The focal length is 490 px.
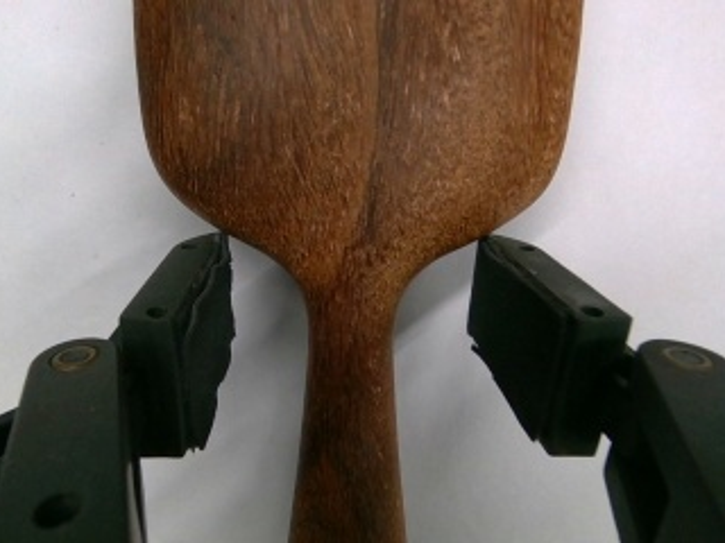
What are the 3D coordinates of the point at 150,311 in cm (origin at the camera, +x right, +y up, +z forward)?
(-3.1, -0.6, 7.0)

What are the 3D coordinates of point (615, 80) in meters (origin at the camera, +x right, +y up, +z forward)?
(0.064, 0.049, 0.131)

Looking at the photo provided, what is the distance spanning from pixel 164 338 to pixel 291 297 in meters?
0.058

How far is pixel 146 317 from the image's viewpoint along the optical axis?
6.8cm

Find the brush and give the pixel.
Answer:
[356, 340]

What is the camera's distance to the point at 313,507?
3.55 inches

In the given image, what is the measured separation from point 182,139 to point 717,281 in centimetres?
13.6

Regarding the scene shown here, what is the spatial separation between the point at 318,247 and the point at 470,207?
2.6 cm

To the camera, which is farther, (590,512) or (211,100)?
(590,512)

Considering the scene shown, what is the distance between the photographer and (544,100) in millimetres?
83

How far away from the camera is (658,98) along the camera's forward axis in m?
0.132

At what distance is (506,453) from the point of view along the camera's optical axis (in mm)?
130

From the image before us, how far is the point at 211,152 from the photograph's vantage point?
0.256 feet

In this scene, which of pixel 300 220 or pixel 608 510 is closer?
pixel 300 220

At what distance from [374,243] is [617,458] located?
47 mm

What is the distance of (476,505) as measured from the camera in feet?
0.426

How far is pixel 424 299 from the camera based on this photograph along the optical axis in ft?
0.418
